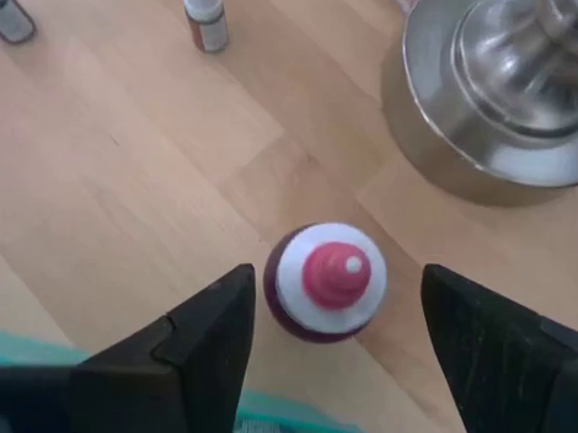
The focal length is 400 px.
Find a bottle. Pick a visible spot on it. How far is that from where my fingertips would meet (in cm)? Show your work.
Where the fingertips would meet: at (343, 288), depth: about 10.9 cm
Bottle: at (205, 42), depth: about 20.8 cm
Ahead = object depth - fingertip depth = 20.8 - 10.9 = 9.9 cm
Right of the fingertips: about -6.3 cm
Down from the fingertips: about -11.2 cm
Straight-line distance = sqrt(ahead^2 + right^2 + down^2) = sqrt(9.9^2 + (-6.3)^2 + (-11.2)^2) = 16.2 cm
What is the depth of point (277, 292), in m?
0.102
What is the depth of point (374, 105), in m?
0.219
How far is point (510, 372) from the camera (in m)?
0.069
